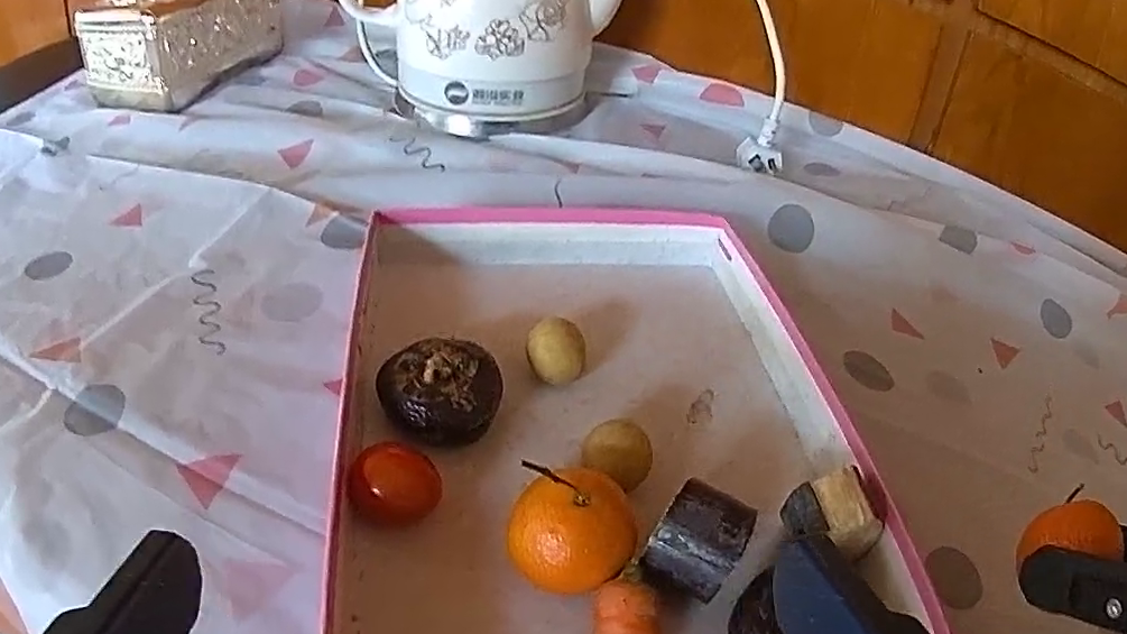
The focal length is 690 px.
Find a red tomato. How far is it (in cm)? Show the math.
Location: (390, 483)
Opposite edges: (394, 442), (394, 526)
Size in the image = 526 - 442 = 84 px
Physical size: about 2.8 cm
Distance from the camera = focal length * physical size / size in the image = 690 * 2.8 / 84 = 23.0 cm
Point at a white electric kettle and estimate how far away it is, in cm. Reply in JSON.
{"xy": [491, 12], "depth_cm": 42.8}
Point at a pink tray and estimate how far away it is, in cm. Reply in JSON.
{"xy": [345, 448], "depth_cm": 22.8}
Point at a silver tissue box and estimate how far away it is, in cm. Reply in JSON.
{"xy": [176, 33], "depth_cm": 48.7}
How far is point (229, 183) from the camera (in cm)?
39.8
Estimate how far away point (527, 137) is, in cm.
46.6
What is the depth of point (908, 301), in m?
0.363
